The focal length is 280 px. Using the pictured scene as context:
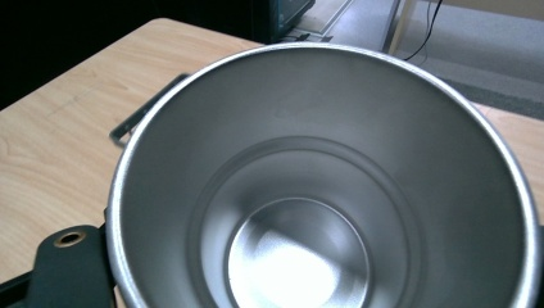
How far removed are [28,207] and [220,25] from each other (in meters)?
1.200

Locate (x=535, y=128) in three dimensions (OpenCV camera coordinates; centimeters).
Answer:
(32.0, -3.0, 33.6)

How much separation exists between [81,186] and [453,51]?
182.6 centimetres

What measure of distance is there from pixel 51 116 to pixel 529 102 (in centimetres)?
173.5

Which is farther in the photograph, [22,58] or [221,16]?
[221,16]

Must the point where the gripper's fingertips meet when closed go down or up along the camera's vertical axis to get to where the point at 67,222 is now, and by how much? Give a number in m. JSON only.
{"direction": "down", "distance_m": 0.064}

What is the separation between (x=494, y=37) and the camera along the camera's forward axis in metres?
1.596

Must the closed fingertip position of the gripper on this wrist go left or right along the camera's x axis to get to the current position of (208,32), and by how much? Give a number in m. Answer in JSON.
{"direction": "left", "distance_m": 0.126}

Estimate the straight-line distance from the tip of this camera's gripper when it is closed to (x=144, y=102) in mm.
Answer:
352

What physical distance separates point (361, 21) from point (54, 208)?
1.921 meters

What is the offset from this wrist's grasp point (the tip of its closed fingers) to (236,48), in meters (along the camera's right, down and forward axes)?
(-0.068, -0.187, 0.365)

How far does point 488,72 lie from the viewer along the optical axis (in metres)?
1.405

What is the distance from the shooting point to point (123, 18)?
100.6 cm

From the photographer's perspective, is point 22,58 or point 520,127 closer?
point 520,127

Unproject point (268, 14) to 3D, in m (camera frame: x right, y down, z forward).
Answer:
(-0.013, -0.649, 1.299)

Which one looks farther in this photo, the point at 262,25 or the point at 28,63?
the point at 262,25

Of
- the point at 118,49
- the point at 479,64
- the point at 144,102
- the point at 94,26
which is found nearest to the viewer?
the point at 144,102

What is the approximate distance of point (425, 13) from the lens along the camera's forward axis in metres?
1.709

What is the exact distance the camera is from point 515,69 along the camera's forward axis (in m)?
1.409

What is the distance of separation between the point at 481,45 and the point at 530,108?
0.511 meters

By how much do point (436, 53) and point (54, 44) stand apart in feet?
5.656

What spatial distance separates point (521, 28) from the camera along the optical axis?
1.642 meters

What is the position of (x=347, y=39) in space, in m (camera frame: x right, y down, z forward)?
(0.450, -0.682, 1.656)

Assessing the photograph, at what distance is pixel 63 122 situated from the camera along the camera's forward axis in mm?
378

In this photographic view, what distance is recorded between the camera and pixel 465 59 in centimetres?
148.2

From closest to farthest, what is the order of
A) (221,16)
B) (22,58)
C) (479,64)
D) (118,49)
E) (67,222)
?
(67,222), (118,49), (22,58), (221,16), (479,64)

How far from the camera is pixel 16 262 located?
0.260 meters
